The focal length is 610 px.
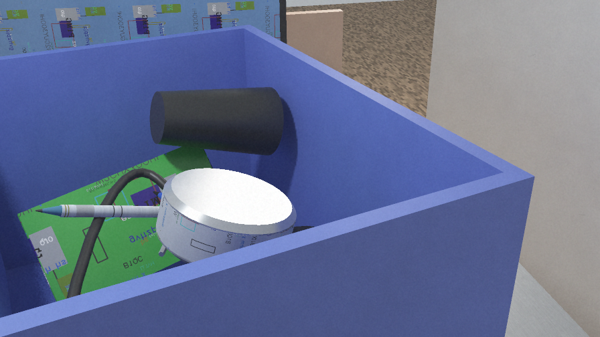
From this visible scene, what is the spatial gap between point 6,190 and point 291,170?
27.9 cm

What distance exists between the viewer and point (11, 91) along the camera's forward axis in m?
0.561

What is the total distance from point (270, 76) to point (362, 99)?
17.0 centimetres

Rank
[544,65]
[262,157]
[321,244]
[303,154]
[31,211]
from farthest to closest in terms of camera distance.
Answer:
[544,65] → [262,157] → [303,154] → [31,211] → [321,244]

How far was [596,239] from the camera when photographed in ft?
2.753

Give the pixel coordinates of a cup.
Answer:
(219, 119)

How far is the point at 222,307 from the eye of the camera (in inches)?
10.71

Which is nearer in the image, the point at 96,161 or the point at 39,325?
the point at 39,325

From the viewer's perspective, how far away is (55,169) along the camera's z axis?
60.9cm

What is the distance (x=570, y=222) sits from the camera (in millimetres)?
891

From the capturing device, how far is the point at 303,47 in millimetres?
1188

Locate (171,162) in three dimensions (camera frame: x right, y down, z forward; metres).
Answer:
(-0.119, -0.006, 0.565)

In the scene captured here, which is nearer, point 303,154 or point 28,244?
point 303,154

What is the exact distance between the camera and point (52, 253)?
0.521m

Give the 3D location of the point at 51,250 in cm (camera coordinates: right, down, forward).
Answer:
(-21.2, 7.0, 52.1)

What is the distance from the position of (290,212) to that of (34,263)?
0.382 m

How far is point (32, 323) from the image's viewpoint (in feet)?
0.768

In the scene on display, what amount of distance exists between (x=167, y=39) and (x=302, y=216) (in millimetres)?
222

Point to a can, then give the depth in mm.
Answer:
[219, 213], 353 mm
